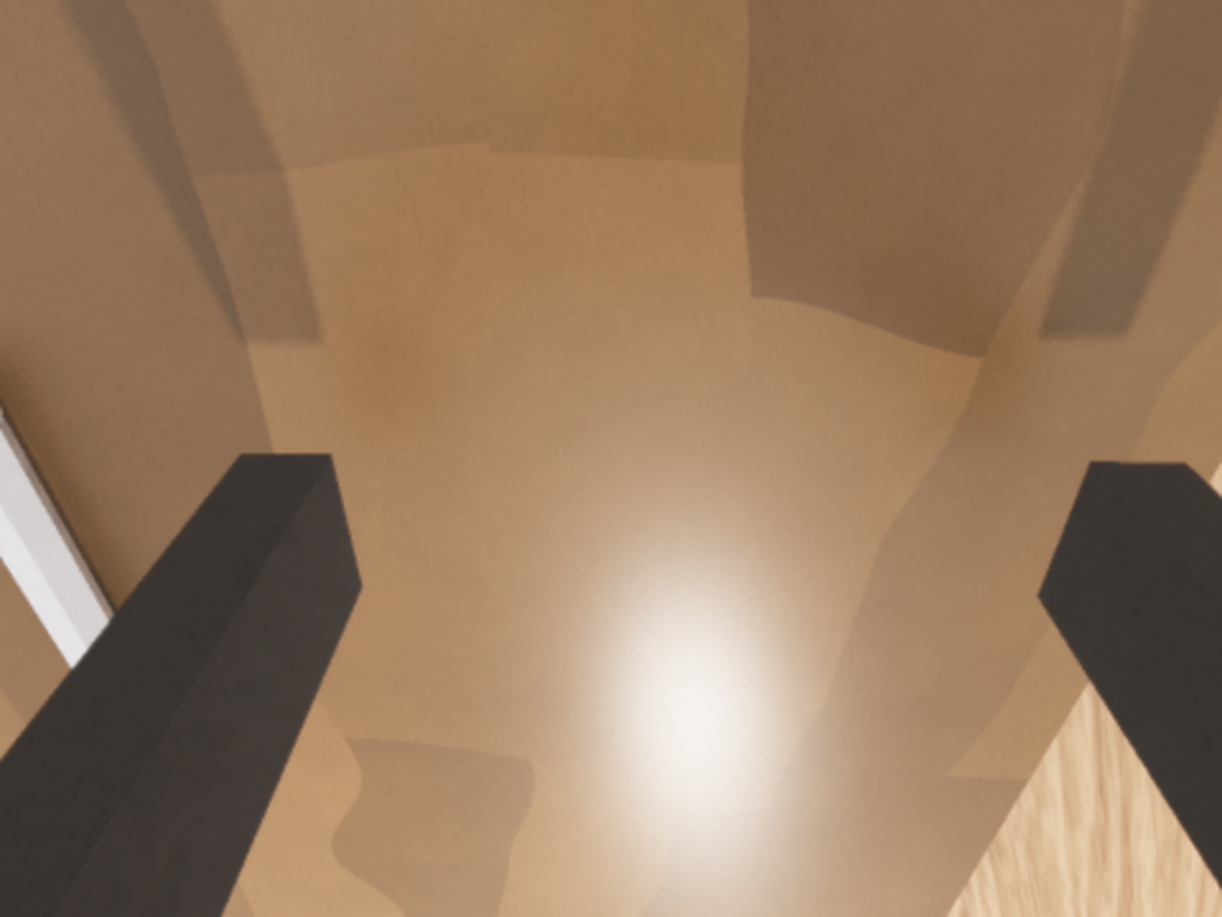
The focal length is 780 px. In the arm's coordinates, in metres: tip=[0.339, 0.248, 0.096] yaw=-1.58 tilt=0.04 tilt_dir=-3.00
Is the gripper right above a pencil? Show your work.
Pencil: pixel (6, 497)
Where the gripper would land: (691, 447)
Offset right in the picture ~ -0.107 m
Offset up in the picture ~ -0.005 m
Picture right, in the arm's axes = (cos(yaw), sin(yaw)) = (cos(-1.58), sin(-1.58)) = (-0.009, -1.000)
Picture up, in the arm's axes = (-sin(yaw), cos(yaw)) = (1.000, -0.009)
Move = offset right * picture right + offset up * picture up = -0.107 * (-0.009, -1.000) + (-0.005) * (1.000, -0.009) = (-0.004, 0.107) m
Goal = tip + move = (0.339, 0.248) + (-0.004, 0.107) = (0.335, 0.355) m
Distance to move = sqrt((-0.004)**2 + 0.107**2) = 0.107 m
Lined up (within 0.02 m)? 0.107 >= 0.02, so no
